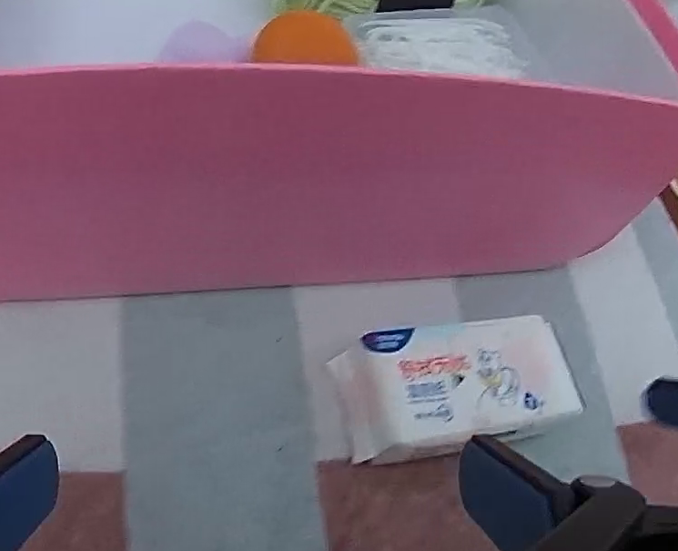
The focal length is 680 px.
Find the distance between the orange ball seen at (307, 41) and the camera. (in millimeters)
241
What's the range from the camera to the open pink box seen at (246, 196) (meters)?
0.195
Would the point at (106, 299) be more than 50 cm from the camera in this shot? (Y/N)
N
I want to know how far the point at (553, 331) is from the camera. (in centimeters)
28.2
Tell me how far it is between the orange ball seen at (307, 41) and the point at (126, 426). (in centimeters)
15.1
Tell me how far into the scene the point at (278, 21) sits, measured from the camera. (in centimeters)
24.2
